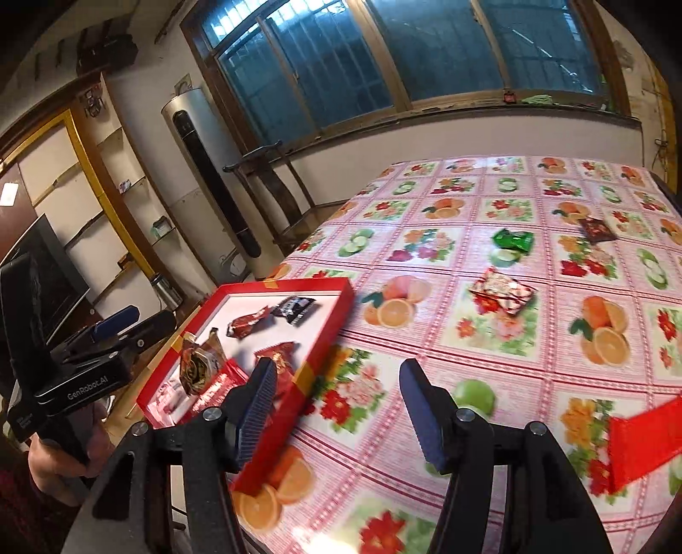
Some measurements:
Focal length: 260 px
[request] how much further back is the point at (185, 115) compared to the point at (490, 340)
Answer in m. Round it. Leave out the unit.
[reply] 1.1
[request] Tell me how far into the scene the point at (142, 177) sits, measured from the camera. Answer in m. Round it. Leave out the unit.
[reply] 1.4
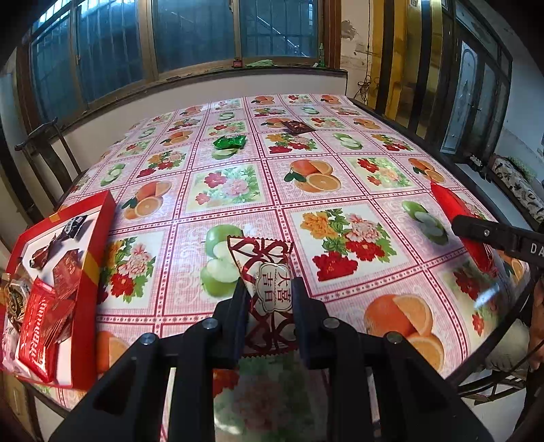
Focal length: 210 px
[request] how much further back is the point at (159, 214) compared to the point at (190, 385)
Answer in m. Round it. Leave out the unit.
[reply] 0.2
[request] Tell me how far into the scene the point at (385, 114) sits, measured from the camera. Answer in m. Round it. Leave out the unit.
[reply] 1.2
